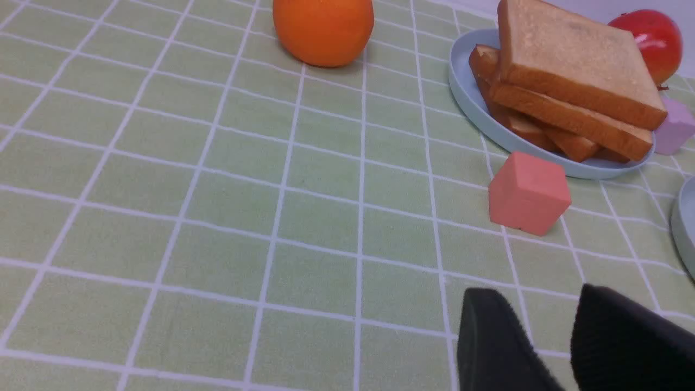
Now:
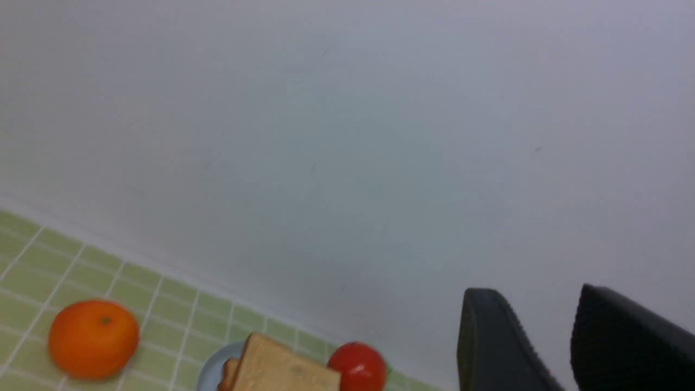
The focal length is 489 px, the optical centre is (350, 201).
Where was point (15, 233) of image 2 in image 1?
out of view
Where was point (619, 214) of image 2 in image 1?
out of view
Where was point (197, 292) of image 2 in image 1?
[407, 4]
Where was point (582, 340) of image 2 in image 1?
on the gripper
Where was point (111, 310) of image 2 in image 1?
out of view
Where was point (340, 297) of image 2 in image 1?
out of view
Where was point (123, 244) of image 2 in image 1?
out of view
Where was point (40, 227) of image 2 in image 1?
out of view
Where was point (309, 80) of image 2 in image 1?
out of view
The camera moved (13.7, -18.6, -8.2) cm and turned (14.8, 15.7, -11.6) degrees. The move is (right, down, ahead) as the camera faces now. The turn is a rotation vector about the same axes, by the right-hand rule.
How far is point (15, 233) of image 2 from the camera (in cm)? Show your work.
Match in image 1: out of view, so can't triangulate
Depth ≈ 54.6 cm
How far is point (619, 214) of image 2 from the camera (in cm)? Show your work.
Match in image 1: out of view, so can't triangulate
Depth ≈ 62.4 cm
